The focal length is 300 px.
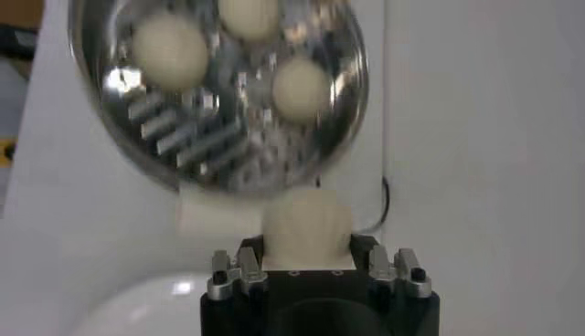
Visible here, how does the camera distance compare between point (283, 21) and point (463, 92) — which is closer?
point (283, 21)

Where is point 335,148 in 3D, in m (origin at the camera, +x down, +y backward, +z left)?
(-0.027, -0.354, -0.046)

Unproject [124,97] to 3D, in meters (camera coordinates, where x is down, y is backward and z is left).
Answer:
(-0.078, -0.315, 0.179)

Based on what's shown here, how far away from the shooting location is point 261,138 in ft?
1.23

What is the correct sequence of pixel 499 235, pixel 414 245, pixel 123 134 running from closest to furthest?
pixel 123 134, pixel 414 245, pixel 499 235

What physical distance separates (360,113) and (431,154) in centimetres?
38.1

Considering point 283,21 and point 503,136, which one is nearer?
point 283,21

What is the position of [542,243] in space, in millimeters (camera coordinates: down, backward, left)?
(180, -751, -617)

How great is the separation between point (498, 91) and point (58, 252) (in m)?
0.96

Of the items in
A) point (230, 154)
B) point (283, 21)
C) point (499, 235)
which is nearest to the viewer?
point (230, 154)

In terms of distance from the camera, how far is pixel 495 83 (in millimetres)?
763

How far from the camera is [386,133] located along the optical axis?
64.3 cm

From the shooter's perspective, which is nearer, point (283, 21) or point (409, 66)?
point (283, 21)

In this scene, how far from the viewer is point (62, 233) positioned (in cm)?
40.9

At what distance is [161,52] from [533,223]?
35.09 inches

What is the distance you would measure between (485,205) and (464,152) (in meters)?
0.14

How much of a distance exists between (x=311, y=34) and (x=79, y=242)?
0.43 m

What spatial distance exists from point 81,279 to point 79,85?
279 millimetres

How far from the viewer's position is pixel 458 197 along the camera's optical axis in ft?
2.23

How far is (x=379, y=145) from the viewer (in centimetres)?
63.4

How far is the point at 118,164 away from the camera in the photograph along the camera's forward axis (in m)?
0.45

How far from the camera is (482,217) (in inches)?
27.26

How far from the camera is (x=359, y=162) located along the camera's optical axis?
2.006ft
